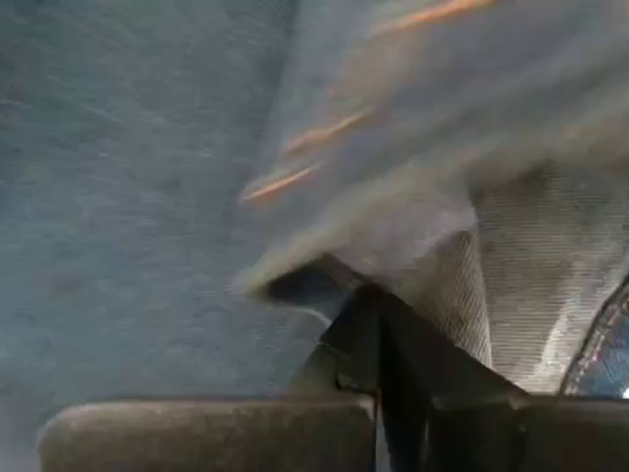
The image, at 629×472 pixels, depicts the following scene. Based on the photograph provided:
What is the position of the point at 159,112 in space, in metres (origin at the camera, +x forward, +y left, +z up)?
(0.106, 0.038, 0.031)

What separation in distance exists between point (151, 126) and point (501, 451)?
3.99 inches

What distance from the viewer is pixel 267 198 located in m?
0.11

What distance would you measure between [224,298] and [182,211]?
0.03 metres

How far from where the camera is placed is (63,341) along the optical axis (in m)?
0.12

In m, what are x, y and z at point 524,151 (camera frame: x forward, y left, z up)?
(0.101, -0.051, 0.020)

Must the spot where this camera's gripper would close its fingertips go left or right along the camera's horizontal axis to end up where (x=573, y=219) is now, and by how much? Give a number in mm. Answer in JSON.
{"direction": "right", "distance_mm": 50}

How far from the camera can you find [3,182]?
112 millimetres

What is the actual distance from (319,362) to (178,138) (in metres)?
0.07

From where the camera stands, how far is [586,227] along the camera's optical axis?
0.10 metres

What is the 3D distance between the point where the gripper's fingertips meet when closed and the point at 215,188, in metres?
0.05

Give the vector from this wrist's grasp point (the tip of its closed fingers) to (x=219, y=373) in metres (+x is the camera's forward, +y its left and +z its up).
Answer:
(0.006, 0.040, -0.018)

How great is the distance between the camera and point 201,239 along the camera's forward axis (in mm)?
112

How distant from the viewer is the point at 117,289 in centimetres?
11.5

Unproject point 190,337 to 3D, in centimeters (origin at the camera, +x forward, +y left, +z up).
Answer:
(11.5, 3.3, -2.7)

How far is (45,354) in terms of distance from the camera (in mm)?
119

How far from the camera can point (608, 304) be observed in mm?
104

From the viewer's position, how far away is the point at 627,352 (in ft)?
0.35

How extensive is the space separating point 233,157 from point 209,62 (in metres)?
0.02

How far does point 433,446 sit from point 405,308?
35mm

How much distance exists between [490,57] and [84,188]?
0.347 ft
